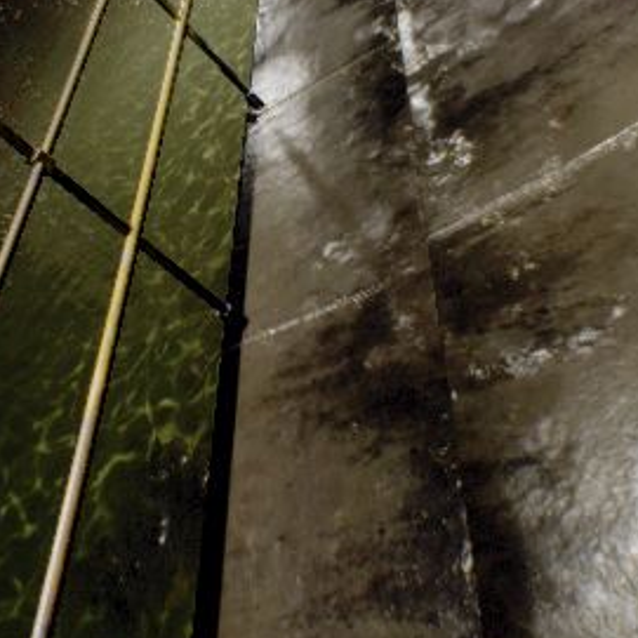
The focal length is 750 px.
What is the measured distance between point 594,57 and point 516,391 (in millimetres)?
987

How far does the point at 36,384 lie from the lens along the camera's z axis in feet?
42.4

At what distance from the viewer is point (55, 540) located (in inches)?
67.3

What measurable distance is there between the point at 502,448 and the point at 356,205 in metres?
1.15

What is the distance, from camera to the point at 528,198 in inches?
79.7

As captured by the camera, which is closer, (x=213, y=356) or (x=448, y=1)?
(x=448, y=1)

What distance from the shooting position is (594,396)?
1660mm

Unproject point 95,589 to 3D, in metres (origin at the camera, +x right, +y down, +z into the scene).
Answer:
(-2.99, 3.48, 10.22)

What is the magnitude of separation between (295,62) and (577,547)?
2561mm

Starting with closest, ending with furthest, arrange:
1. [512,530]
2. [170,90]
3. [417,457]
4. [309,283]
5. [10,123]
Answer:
[512,530] → [417,457] → [309,283] → [170,90] → [10,123]

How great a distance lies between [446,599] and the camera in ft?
5.80

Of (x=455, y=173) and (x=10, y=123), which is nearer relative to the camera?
(x=455, y=173)

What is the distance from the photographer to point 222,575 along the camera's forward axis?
2151mm

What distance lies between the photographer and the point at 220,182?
14.0 metres

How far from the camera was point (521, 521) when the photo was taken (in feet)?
5.36

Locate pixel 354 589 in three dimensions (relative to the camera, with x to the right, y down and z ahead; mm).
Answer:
(70, 621, 1905)

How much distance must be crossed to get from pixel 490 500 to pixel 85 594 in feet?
32.0

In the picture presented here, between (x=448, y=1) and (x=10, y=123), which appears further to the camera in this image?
(x=10, y=123)

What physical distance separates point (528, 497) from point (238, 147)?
42.8 ft

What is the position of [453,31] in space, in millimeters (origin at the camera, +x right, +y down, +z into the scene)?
(468, -1025, 2610)

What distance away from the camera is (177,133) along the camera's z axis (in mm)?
15924

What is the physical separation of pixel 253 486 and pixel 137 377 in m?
10.2

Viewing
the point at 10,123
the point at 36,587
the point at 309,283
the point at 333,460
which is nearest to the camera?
the point at 333,460
